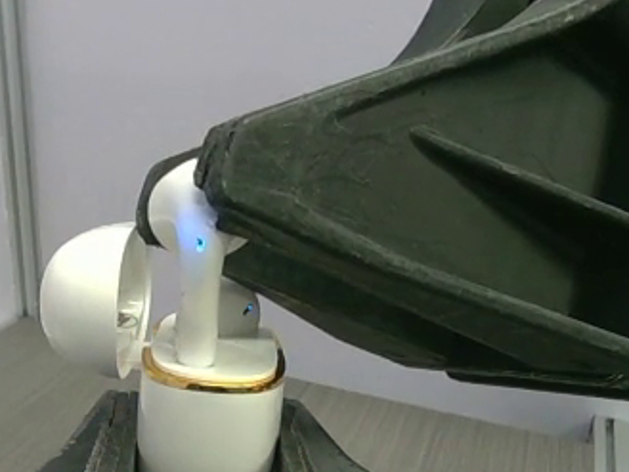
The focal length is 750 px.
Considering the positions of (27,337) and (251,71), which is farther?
(27,337)

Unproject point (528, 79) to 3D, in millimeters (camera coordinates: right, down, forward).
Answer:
(35, -26, 134)

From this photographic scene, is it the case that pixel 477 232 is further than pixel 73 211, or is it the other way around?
pixel 73 211

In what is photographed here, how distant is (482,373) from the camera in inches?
5.95

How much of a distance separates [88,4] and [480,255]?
0.838m

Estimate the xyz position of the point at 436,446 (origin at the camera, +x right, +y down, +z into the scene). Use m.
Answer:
(0.119, 0.206, 0.736)

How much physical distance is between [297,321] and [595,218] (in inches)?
29.25

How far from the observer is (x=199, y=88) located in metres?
0.846

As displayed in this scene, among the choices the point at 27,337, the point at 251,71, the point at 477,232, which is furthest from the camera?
the point at 27,337

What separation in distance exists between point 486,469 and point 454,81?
0.644 meters

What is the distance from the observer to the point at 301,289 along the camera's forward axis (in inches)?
5.07

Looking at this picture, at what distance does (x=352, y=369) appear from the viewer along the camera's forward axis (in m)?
0.849

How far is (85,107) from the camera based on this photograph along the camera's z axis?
0.900 meters

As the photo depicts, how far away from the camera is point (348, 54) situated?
0.787 m

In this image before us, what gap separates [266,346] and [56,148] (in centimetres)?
87.8

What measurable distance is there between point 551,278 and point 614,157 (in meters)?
0.027

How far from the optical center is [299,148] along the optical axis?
0.109 metres

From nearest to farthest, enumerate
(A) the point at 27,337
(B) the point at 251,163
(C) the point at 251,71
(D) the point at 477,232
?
1. (B) the point at 251,163
2. (D) the point at 477,232
3. (C) the point at 251,71
4. (A) the point at 27,337

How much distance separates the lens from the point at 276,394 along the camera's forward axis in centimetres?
11.2

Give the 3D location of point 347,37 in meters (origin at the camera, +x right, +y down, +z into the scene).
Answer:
(0.030, -0.196, 0.784)

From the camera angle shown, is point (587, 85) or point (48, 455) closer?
point (587, 85)

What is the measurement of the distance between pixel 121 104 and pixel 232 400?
826mm

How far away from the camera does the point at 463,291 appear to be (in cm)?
11.5
